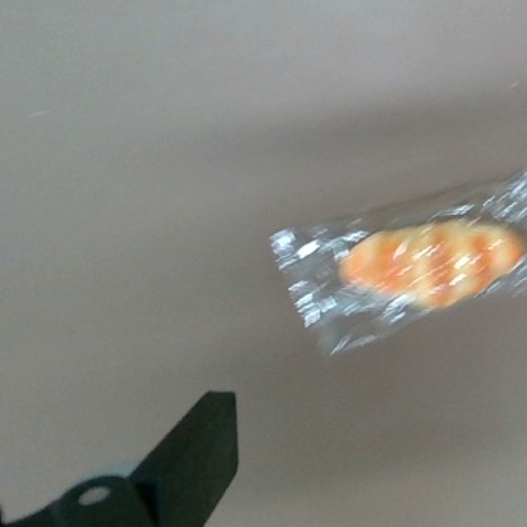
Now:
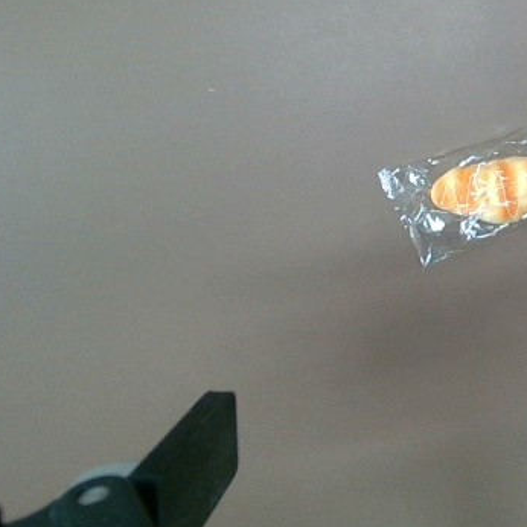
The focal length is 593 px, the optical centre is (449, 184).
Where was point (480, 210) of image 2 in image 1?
[406, 292]
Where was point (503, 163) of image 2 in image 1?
[440, 236]
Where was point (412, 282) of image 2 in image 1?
[314, 367]
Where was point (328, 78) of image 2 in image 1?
[205, 105]
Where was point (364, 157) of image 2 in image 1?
[254, 209]
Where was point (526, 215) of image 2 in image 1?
[465, 298]
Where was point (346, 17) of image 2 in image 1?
[232, 22]
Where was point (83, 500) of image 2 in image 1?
on the gripper
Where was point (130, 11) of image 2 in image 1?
out of view
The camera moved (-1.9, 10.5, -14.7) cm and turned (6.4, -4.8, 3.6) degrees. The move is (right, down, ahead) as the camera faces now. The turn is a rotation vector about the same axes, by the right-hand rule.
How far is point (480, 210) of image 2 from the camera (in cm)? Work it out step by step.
In image 1: (406, 292)
Lens distortion: small
Corrected for the turn = (406, 292) rotated by (-6.4, 4.8, -3.6) degrees = (464, 363)
Disparity in y = 363 - 210 = 153 px
Pixels from centre = 363 - 184 = 179 px
Depth = (focal length × move down - pixels from centre × move ahead) / disparity = (593 × 10.5 - 179 × (-14.7)) / 153 = (6226.5 - (-2631.3)) / 153 = 8857.8 / 153 = 57.9 cm
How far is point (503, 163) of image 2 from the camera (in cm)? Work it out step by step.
In image 1: (440, 236)
Lens distortion: small
Corrected for the turn = (440, 236) rotated by (-6.4, 4.8, -3.6) degrees = (495, 303)
Disparity in y = 303 - 163 = 140 px
Pixels from centre = 303 - 184 = 119 px
Depth = (focal length × move down - pixels from centre × move ahead) / disparity = (593 × 10.5 - 119 × (-14.7)) / 140 = (6226.5 - (-1749.3)) / 140 = 7975.8 / 140 = 57.0 cm
